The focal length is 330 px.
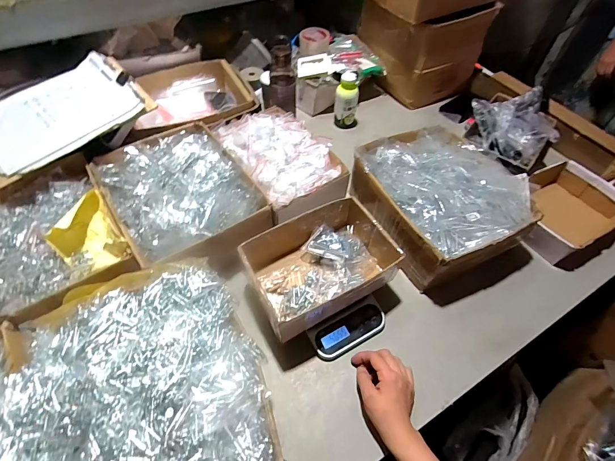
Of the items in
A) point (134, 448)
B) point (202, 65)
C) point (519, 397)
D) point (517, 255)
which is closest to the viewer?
point (134, 448)

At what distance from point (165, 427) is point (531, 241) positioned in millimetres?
732

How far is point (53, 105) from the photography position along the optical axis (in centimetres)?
69.0

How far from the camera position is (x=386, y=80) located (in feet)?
3.281

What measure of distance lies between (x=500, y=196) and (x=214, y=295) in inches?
21.98

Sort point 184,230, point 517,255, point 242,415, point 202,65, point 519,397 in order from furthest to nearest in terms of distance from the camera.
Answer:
point 202,65
point 519,397
point 517,255
point 184,230
point 242,415

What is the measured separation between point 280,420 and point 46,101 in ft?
2.559

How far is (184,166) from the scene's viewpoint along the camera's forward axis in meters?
0.679

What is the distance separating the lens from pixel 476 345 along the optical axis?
60.3 centimetres

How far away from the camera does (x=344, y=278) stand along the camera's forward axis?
1.978 ft

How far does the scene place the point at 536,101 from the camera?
0.820 m

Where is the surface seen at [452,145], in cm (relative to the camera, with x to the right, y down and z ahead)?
(30.9, -18.1, 70.7)

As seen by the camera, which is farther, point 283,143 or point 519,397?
point 519,397

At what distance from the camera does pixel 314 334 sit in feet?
1.922

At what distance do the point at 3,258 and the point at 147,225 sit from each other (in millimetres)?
235

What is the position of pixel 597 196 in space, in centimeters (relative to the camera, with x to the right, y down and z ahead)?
(65.5, -7.6, 75.0)

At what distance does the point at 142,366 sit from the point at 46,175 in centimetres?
49.6

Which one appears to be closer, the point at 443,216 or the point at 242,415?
the point at 242,415

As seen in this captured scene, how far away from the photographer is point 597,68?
122.6 cm

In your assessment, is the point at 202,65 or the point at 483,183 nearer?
the point at 483,183

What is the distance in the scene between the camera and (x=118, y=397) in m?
0.391

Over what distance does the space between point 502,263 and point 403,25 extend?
67.5cm

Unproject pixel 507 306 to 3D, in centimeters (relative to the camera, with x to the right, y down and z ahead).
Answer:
(38.0, 14.4, 63.2)
